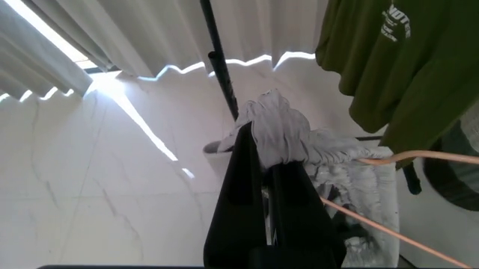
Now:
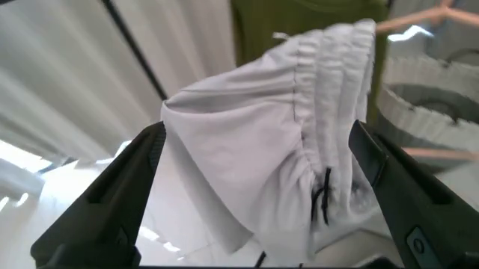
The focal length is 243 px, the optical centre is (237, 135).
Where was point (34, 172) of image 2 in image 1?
[83, 70]
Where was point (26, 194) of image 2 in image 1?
[72, 90]
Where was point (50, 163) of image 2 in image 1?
[95, 66]
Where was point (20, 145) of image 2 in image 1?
[73, 41]
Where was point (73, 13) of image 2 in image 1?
out of view
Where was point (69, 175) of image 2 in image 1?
[111, 83]
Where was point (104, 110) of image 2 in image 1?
[155, 28]
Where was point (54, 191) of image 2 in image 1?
[96, 94]
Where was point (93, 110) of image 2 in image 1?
[145, 25]
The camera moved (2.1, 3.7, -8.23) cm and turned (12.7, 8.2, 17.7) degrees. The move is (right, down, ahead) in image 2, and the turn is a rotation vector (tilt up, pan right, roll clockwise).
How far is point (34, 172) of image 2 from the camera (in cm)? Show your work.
Same point in image 1: (83, 70)
Lens distortion: small
Without the rotation = (83, 70) rotated by (-12.7, -8.2, -17.7) degrees = (26, 180)
Shift in x = 26 - 34 = -8 px, too small to triangulate
Depth by eye ≈ 155.8 cm
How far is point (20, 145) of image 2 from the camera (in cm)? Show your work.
Same point in image 1: (73, 41)
Lens distortion: small
Without the rotation = (73, 41) rotated by (-12.7, -8.2, -17.7) degrees = (10, 154)
Shift in x = 10 - 20 = -10 px
Pixels from centre = 10 - 237 = -227 px
Depth = (focal length · move right - pixels from centre · move ahead) / shift = (243 · 2.1 - (-227) · (-8.23)) / (-10) = (510.3 - 1868.21) / (-10) = -1357.91 / (-10) = 135.8 cm
